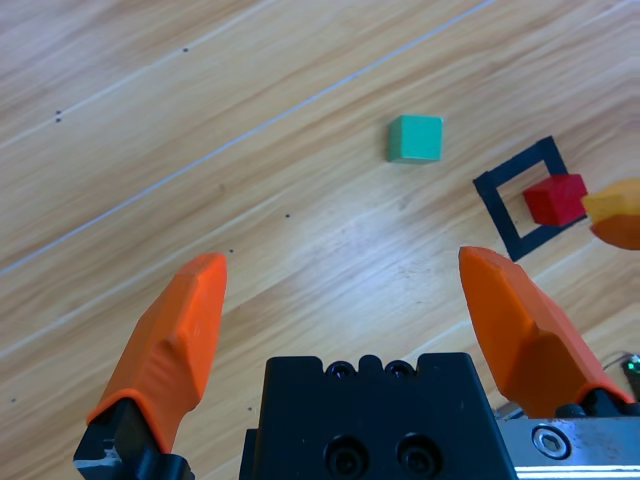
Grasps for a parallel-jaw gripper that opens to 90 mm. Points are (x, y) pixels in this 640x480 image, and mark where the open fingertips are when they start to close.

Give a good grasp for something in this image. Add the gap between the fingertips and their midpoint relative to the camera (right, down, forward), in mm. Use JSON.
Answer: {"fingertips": [[407, 104], [412, 181]], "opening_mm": 76, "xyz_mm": [91, -100, 395]}

